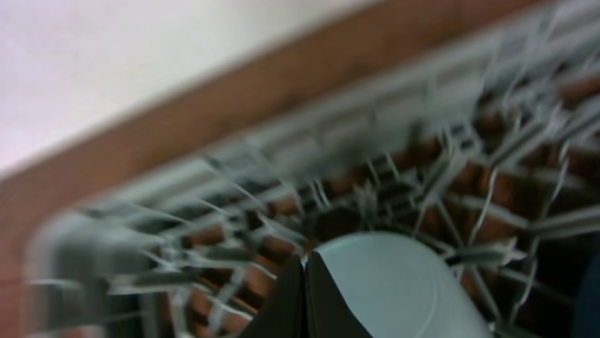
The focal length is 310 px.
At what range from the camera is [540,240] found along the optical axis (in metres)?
0.205

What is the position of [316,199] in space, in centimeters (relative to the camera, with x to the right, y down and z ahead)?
(1.6, 2.7, 25.5)

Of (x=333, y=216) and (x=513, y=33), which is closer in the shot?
(x=513, y=33)

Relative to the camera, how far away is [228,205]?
26.9 cm

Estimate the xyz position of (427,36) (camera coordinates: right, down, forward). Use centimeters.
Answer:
(12.8, -12.9, 29.7)

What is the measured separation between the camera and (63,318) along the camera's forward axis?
0.199 m

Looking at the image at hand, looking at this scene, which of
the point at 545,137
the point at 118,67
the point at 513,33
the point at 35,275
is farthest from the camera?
the point at 118,67

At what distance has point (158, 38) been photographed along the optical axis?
278mm

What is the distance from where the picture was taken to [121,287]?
19.0cm

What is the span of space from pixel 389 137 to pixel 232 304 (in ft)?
0.599

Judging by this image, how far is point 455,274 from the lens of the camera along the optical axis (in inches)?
8.43

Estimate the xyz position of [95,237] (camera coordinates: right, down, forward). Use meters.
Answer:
(-0.152, 0.052, 0.227)

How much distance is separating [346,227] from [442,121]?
4.34 inches

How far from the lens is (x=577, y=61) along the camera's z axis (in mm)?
222

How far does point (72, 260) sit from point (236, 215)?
122 mm

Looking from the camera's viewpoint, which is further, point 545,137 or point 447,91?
point 545,137

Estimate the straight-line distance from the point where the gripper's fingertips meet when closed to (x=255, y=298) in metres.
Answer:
0.176

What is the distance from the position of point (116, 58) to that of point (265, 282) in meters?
0.245

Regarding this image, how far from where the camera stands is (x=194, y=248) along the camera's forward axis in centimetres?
27.0

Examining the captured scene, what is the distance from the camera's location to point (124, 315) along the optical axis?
0.788 feet

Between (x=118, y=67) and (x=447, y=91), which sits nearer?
(x=447, y=91)

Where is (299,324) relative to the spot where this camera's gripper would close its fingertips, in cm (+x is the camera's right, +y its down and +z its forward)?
(0.1, -0.4, -3.5)

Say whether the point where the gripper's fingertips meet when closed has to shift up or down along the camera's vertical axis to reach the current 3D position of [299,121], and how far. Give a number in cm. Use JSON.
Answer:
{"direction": "up", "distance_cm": 6.3}

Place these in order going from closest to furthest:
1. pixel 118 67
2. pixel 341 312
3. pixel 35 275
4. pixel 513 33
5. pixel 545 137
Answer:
pixel 341 312
pixel 513 33
pixel 35 275
pixel 545 137
pixel 118 67

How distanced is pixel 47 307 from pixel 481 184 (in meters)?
0.313

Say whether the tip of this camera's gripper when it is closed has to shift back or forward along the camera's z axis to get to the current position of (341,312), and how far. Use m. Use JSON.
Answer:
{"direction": "back", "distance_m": 0.033}

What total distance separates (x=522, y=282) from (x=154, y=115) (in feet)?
1.221
